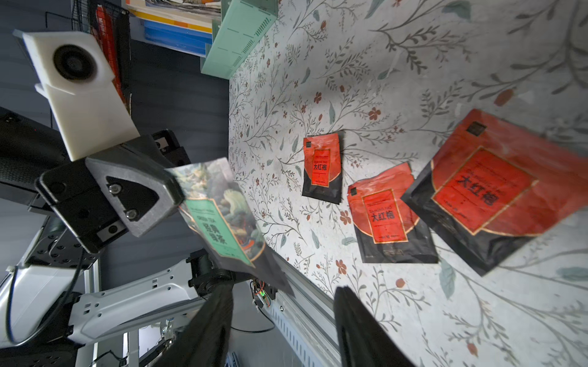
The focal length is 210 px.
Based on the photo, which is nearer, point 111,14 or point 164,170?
point 164,170

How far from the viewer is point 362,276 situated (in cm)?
24.8

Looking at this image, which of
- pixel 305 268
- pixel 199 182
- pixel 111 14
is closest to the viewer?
pixel 199 182

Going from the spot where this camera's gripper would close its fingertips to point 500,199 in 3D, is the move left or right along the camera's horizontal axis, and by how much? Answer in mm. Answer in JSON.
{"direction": "right", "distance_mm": 150}

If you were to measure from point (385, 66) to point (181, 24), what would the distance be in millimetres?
518

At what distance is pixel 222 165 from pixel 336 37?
0.881ft

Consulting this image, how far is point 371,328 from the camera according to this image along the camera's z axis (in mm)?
68

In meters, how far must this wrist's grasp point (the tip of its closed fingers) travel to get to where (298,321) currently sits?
0.321

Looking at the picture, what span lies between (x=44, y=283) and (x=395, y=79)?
1.549 ft

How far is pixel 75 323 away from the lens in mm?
338

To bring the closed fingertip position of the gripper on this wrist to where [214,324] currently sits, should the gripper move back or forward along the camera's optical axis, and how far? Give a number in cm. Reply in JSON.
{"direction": "back", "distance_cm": 2.8}

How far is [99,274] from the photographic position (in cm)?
59.2

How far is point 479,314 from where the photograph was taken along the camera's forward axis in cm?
15.8

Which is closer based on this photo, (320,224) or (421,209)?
(421,209)

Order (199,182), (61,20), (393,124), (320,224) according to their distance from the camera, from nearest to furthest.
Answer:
(199,182), (393,124), (320,224), (61,20)

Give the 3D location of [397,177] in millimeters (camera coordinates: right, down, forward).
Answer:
(114, -2, 208)

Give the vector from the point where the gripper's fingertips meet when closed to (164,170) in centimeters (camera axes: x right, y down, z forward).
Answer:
(-7.7, -5.6, 3.4)

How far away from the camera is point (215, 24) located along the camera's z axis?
505 millimetres

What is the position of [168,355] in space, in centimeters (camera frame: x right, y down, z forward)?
(-3.0, 4.3, 5.3)

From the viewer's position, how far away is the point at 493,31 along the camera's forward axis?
0.149 metres

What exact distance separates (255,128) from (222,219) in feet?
1.394

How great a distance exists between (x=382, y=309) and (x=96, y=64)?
0.331 m

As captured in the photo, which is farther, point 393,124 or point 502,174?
point 393,124

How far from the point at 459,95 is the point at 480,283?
138 millimetres

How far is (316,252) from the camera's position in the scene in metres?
0.320

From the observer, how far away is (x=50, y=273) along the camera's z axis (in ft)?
0.829

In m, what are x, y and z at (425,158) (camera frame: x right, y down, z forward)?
(0.128, -0.018, 0.188)
